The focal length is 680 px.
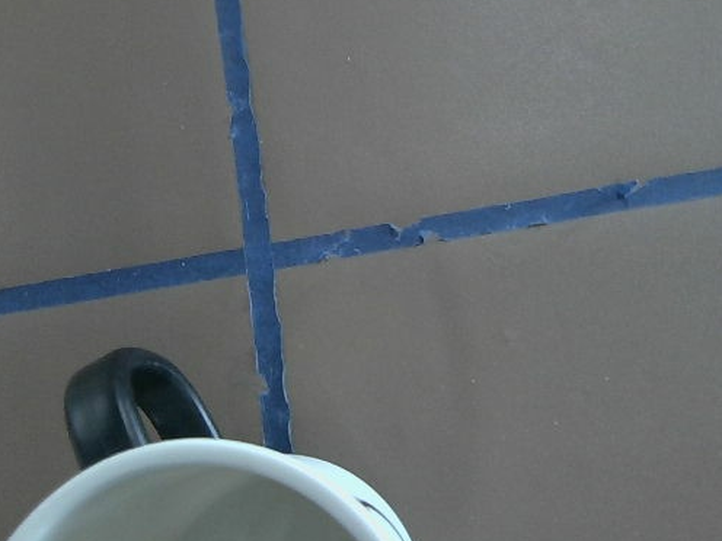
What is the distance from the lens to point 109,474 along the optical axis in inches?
6.10

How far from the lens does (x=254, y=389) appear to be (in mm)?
230

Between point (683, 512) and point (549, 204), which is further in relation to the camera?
point (549, 204)

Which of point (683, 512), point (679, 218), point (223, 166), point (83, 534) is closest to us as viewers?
point (83, 534)

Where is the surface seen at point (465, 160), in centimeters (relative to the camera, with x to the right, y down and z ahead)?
(3.8, -4.0, 24.3)

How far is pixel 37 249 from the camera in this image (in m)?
0.250

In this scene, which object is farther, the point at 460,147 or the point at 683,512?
the point at 460,147

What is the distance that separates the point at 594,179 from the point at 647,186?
0.018 meters

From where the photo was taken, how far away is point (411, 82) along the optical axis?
9.96 inches

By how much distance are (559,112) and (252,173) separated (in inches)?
4.51

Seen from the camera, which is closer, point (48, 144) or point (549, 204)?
point (549, 204)

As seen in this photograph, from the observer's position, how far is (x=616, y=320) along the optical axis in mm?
225

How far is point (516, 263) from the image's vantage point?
23.2cm

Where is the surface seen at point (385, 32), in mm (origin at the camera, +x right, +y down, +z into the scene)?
(9, -92, 259)

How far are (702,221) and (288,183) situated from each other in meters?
0.145

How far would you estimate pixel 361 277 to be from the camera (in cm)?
23.6

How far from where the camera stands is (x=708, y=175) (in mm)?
234

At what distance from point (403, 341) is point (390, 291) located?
0.018 meters

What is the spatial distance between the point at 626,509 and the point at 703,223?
0.323 feet

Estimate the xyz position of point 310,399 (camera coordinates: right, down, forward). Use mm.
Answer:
(-17, 43, 228)

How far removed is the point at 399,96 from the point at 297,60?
0.140ft

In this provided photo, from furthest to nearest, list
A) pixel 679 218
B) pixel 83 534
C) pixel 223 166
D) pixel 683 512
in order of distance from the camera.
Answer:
1. pixel 223 166
2. pixel 679 218
3. pixel 683 512
4. pixel 83 534

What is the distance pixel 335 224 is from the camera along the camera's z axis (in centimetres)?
24.2
